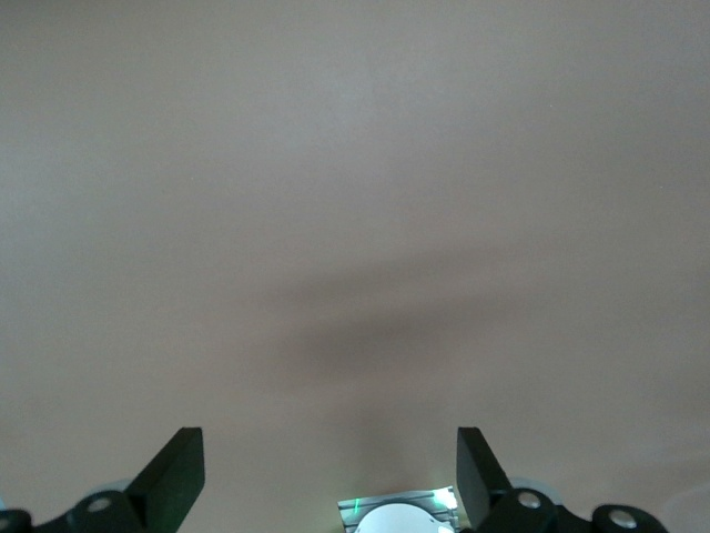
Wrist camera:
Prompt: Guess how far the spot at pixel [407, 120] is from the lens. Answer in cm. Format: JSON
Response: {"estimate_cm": 57.1}

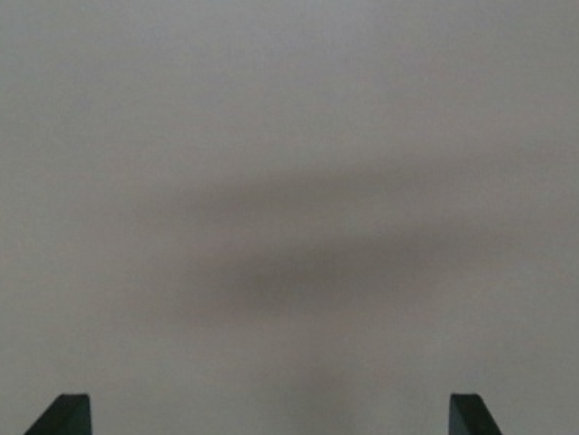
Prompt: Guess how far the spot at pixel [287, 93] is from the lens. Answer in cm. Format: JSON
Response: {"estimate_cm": 58.8}

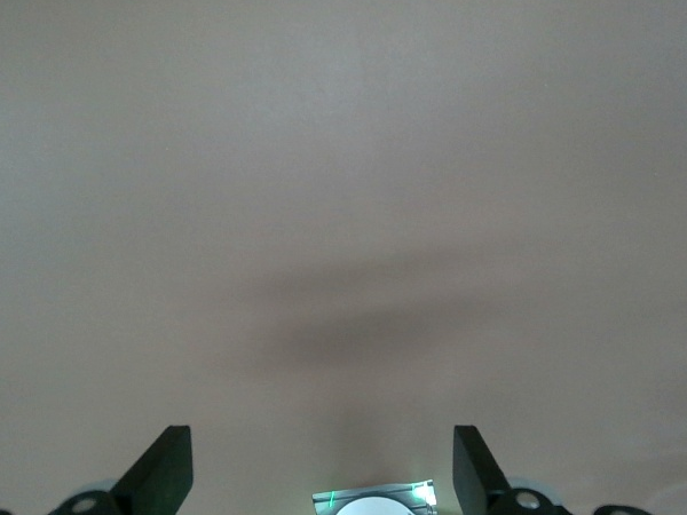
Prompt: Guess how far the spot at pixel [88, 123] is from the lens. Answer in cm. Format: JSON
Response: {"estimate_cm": 58.5}

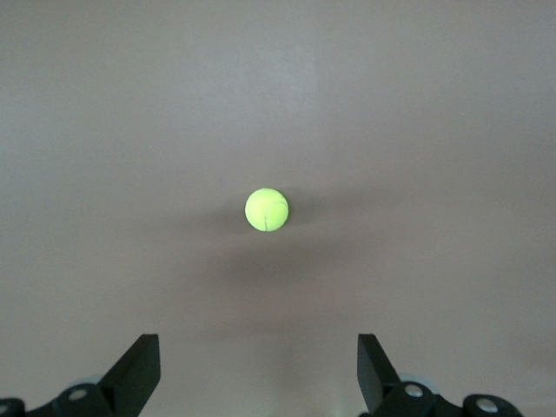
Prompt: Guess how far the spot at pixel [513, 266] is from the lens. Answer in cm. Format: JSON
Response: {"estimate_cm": 58.4}

